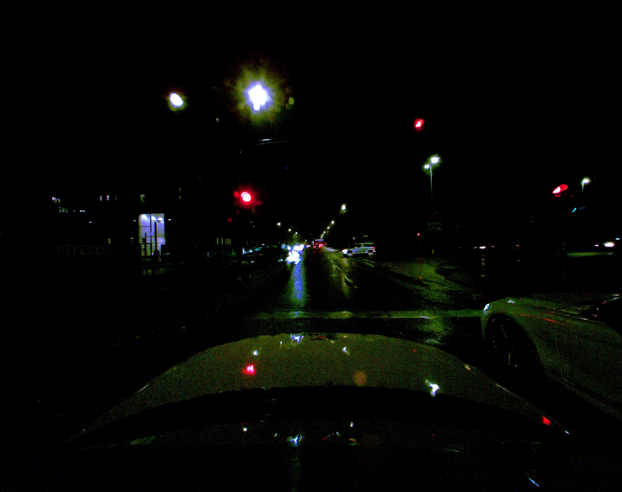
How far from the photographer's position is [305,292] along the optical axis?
25.4ft

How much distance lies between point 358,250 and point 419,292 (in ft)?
65.0

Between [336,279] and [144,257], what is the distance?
33595 millimetres

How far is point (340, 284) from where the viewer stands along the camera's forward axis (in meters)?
9.30

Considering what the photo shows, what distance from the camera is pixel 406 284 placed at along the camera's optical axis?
8.85m

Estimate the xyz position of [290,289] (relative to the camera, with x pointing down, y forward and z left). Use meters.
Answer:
(1.57, 8.20, 0.88)

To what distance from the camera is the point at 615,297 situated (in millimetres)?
1902

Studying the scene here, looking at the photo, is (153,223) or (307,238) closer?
(153,223)

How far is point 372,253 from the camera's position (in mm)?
27430

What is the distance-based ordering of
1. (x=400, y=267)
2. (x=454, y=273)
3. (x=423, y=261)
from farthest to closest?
(x=423, y=261), (x=400, y=267), (x=454, y=273)

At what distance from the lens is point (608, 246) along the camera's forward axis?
2679 centimetres

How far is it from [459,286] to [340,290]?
420 cm

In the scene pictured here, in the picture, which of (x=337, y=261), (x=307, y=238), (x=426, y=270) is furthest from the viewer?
(x=307, y=238)

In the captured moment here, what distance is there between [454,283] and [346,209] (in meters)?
48.8

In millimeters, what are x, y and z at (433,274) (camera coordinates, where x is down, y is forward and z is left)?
(1424, 11068, -5647)

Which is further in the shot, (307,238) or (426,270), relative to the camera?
(307,238)

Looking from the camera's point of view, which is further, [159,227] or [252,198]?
[159,227]

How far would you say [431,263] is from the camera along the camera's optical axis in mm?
16836

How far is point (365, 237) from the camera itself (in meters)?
46.0

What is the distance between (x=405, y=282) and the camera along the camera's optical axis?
360 inches

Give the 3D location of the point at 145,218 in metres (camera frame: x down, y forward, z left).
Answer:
(-3.12, 27.86, 20.38)

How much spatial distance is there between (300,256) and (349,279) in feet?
106

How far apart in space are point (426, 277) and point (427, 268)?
4.16m
